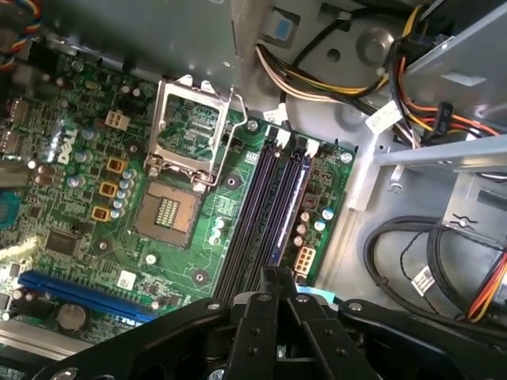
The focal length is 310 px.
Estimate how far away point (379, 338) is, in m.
0.100
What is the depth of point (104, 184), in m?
0.220
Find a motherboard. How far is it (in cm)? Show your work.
Pixel: (132, 222)
Endpoints: (12, 178), (321, 258)
Apparent span = √((321 - 12)² + (258 - 178)²) = 319 px
Actual span ≈ 22.7 cm
Distance from the camera = focal length × actual span / apparent span = 310 × 22.7 / 319 = 22.1 cm
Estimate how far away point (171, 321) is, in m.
0.101
